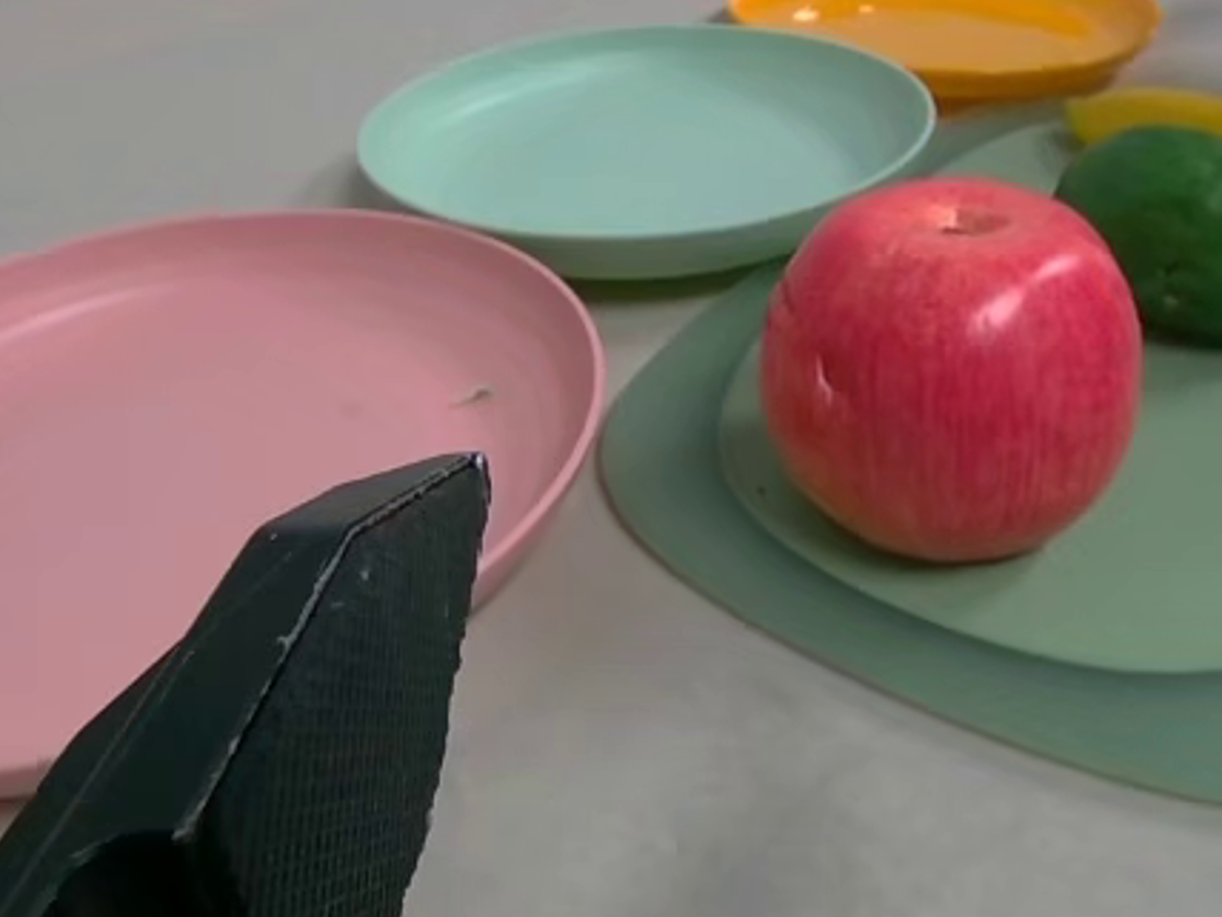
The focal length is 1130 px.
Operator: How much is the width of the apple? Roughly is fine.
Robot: 3 inches
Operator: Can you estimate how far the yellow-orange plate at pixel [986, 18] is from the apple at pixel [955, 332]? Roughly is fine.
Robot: 16 inches
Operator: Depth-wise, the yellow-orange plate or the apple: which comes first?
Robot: the apple
